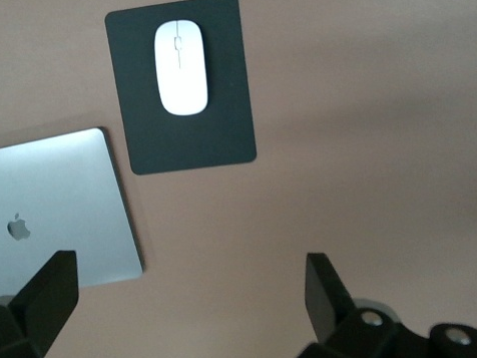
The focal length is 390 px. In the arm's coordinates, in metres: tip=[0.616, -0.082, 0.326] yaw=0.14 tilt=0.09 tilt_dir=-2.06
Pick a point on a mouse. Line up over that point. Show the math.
Mouse: pixel (179, 58)
Where the gripper would land: (220, 133)
Gap right in the image ≈ -0.045 m
Gap up in the image ≈ 0.095 m
Image right, in the arm's axes = (cos(yaw), sin(yaw)) = (cos(0.14), sin(0.14)) = (0.990, 0.140)
Image up, in the arm's axes = (-sin(yaw), cos(yaw)) = (-0.140, 0.990)
Move = gap right * image right + gap up * image up = -0.045 * (0.990, 0.140) + 0.095 * (-0.140, 0.990) = (-0.058, 0.088) m
New position = tip + move = (0.616, -0.082) + (-0.058, 0.088) = (0.558, 0.006) m
Distance to move = sqrt((-0.058)^2 + 0.088^2) = 0.105 m
Already lined up (within 0.02 m)? 0.105 >= 0.02, so no
